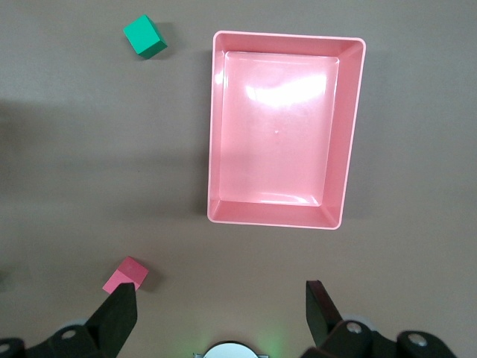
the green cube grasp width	2 inches
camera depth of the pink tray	22 inches
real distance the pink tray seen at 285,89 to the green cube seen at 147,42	10 inches
